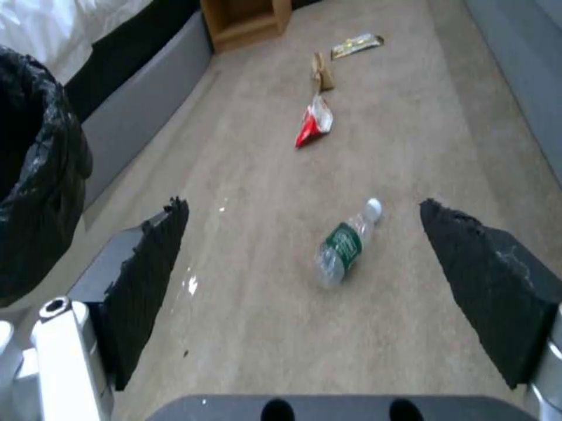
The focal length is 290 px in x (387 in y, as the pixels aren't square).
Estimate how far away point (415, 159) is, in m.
0.67
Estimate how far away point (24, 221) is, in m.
0.36
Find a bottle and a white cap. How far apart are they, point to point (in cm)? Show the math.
Bottle: at (344, 244), depth ≈ 50.8 cm
White cap: at (373, 208), depth ≈ 57.2 cm
Gap in the image plane ≈ 8.8 cm
Depth gap = 57.2 − 50.8 = 6.4 cm
Distance = √(gap in the image plane² + depth gap²) = √(8.8² + 6.4²) = 10.9 cm
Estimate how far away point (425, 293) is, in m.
0.48
